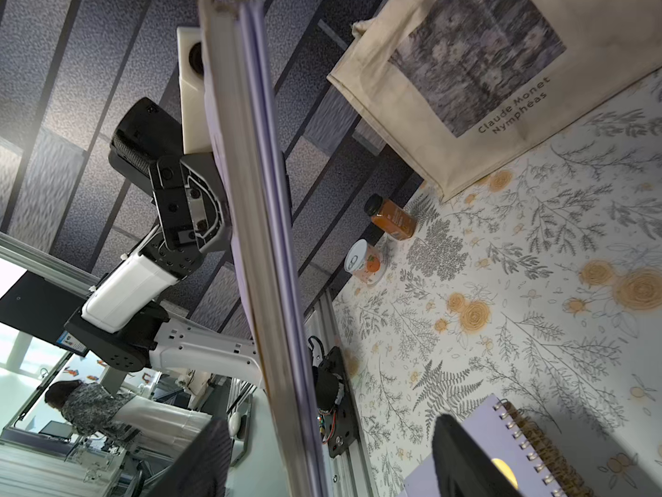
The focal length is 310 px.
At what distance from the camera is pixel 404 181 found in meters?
0.77

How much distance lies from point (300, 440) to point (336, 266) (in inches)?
29.68

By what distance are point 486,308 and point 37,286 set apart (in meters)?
1.05

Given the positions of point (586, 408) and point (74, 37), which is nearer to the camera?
point (586, 408)

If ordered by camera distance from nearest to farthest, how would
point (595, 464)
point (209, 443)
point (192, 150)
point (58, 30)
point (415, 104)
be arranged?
1. point (209, 443)
2. point (192, 150)
3. point (595, 464)
4. point (415, 104)
5. point (58, 30)

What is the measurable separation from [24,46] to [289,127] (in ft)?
1.59

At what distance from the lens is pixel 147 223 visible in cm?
72.3

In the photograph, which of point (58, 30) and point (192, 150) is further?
point (58, 30)

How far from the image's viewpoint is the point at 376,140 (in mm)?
725

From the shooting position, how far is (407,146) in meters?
0.57

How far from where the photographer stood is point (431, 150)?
56.2 centimetres

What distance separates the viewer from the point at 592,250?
345mm

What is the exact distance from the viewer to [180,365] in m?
0.48

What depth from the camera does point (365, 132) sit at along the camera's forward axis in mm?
712

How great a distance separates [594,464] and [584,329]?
0.366 feet

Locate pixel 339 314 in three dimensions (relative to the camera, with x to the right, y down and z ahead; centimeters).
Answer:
(2.1, 14.6, 74.1)

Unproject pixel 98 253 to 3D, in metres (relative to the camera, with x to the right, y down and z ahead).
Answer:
(-0.554, 0.011, 0.737)

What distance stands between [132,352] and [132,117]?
32.3cm

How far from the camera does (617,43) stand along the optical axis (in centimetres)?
39.3

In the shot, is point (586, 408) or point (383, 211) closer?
point (586, 408)

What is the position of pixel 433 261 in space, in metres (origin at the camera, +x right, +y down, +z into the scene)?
(0.181, 0.021, 0.555)

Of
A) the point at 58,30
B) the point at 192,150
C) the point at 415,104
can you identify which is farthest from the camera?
the point at 58,30

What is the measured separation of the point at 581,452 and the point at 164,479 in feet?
1.14
